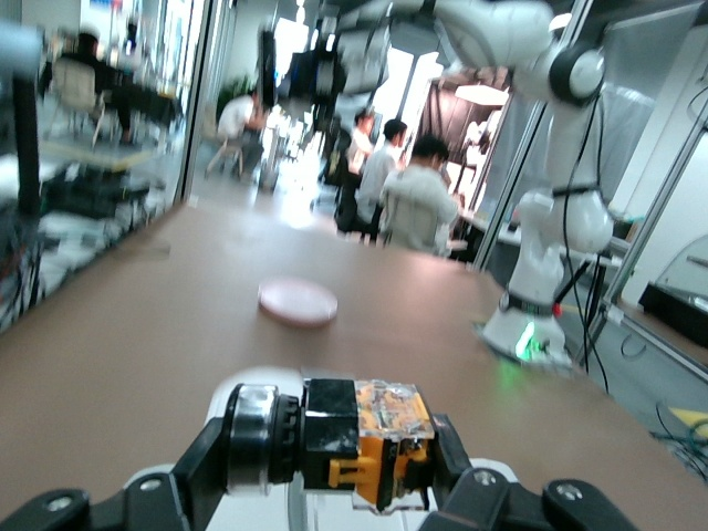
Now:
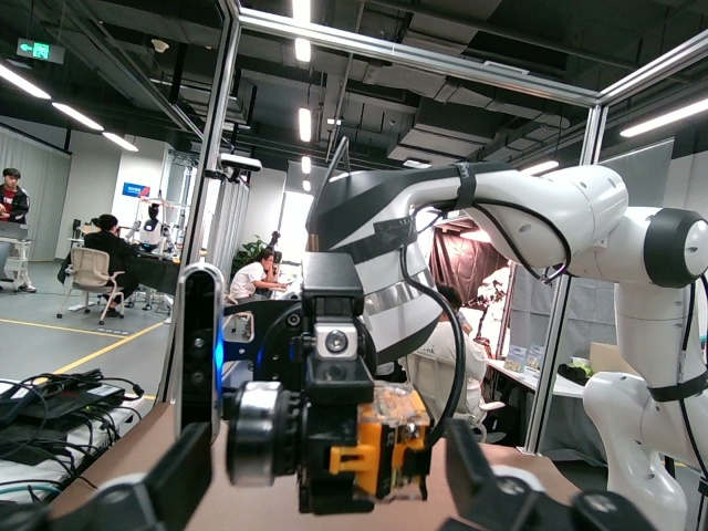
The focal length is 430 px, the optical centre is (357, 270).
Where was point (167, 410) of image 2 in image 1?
[185, 205]
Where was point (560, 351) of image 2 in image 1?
[515, 190]
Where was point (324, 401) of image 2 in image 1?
moved
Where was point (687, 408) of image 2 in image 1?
[569, 202]
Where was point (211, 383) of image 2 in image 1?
moved
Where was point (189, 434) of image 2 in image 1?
on the gripper
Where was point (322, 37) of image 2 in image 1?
out of view
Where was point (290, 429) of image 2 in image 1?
moved
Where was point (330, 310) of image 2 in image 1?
moved
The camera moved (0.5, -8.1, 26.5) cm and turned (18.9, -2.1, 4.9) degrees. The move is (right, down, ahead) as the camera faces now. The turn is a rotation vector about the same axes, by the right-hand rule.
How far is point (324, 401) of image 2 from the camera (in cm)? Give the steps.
Same point in image 1: it moved, so can't triangulate
Depth ≈ 14.1 cm
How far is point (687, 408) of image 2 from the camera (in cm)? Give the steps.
Same point in image 1: (569, 202)
Lens distortion: small
Corrected for the turn = (569, 202) rotated by (-18.9, 2.1, -4.9) degrees = (587, 326)
Shift in x = 587 - 687 = -100 px
Pixels from centre = 587 - 357 = 230 px
Depth = (focal length * move right - pixels from centre * move ahead) / shift = (430 * 0.5 - 230 * 26.5) / (-100) = (215 - 6095) / (-100) = -5880 / (-100) = 58.8 cm
